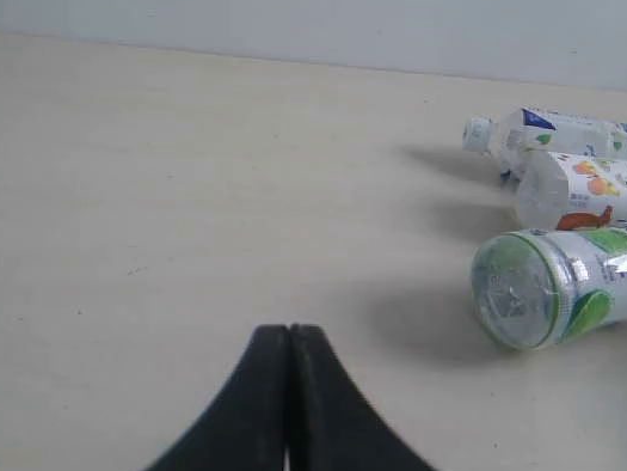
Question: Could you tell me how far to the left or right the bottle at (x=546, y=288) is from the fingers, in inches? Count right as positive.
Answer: 5.3

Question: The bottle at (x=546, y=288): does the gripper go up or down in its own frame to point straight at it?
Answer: down

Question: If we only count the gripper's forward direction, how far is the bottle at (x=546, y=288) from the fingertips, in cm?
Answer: 18.0

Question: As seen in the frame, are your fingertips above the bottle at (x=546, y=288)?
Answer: no

